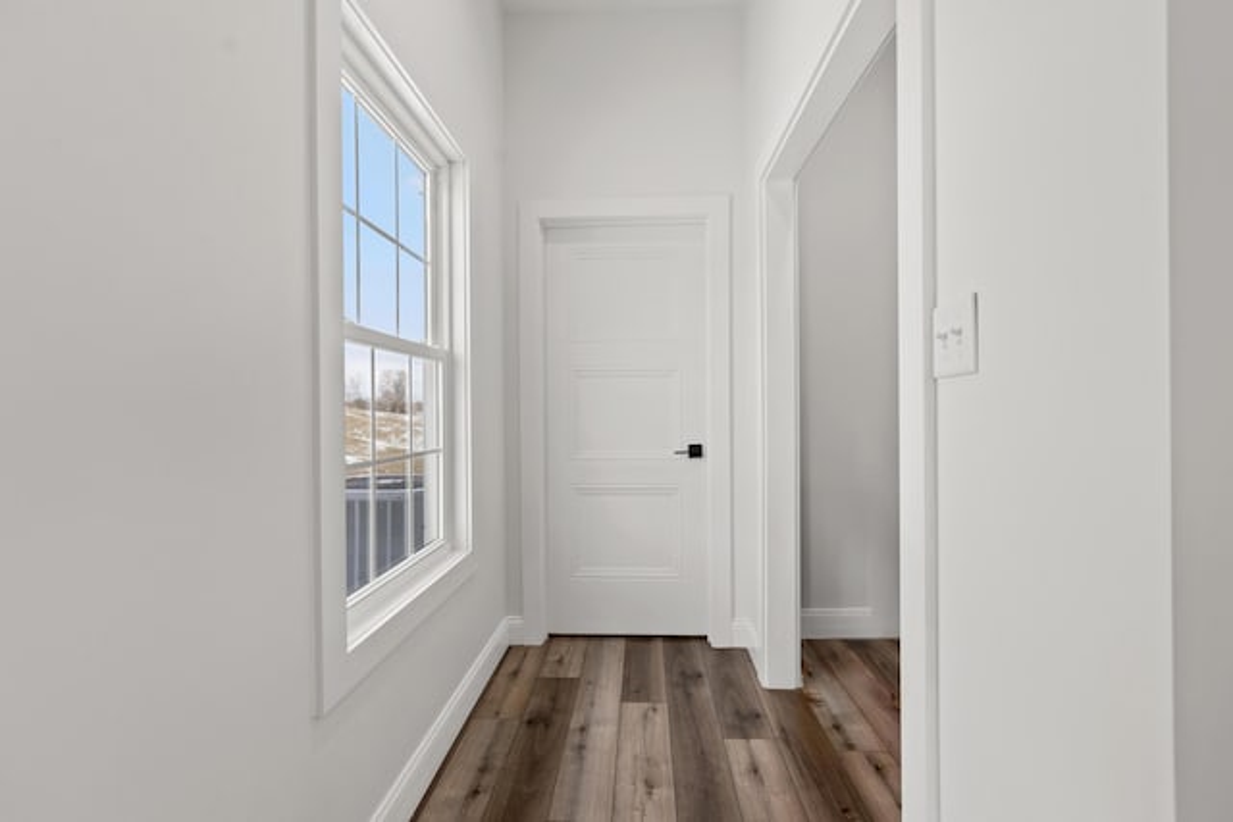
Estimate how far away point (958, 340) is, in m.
1.052
